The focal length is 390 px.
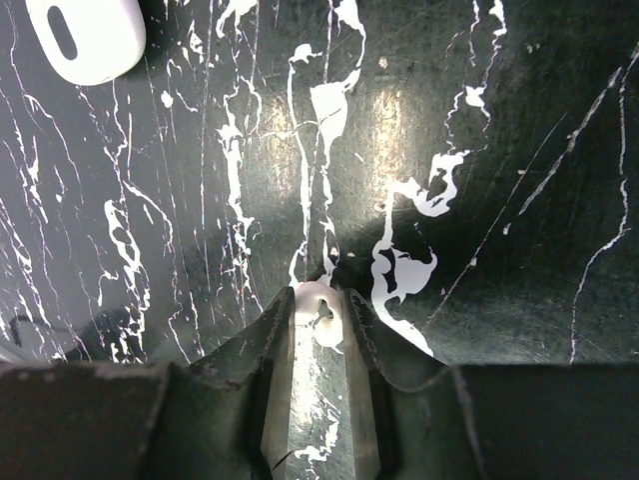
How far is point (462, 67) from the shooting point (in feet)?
0.342

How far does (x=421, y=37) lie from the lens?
0.107 meters

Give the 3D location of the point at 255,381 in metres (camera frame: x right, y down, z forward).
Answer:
(-0.012, 0.025, 0.071)

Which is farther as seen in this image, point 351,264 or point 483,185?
point 351,264

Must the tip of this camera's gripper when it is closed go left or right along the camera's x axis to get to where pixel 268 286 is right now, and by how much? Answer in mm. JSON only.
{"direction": "left", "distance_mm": 23}

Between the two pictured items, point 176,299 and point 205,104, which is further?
point 176,299

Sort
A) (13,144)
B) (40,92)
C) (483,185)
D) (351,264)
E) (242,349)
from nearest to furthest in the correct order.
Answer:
(242,349), (483,185), (351,264), (40,92), (13,144)

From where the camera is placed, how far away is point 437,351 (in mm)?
143

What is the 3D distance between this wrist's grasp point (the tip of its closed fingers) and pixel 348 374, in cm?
3.6

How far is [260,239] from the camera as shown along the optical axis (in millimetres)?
169

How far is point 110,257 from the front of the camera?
9.57 inches

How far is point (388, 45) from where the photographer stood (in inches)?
4.41

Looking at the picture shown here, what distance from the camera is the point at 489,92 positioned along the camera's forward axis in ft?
0.339

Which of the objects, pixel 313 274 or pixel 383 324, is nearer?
pixel 383 324

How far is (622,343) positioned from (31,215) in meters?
0.346

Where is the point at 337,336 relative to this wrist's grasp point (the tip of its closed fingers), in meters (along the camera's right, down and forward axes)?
(0.008, 0.019, 0.014)

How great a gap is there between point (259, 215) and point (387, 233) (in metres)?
0.057

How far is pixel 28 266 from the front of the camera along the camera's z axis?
0.322 meters

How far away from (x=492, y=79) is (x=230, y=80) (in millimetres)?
92

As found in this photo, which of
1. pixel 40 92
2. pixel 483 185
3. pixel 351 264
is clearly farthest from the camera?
pixel 40 92

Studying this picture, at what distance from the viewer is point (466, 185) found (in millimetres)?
115

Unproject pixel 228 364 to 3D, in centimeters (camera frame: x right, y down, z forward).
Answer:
(-1.9, 2.4, 7.7)

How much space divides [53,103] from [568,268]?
0.254 m

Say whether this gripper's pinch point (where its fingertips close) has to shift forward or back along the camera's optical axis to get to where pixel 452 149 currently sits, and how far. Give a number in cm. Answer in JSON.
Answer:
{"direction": "back", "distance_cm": 3.6}

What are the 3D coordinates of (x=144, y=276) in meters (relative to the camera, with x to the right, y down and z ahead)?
(-0.106, 0.019, 0.230)

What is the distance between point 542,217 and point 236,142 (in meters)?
0.111

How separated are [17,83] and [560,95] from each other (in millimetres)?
273
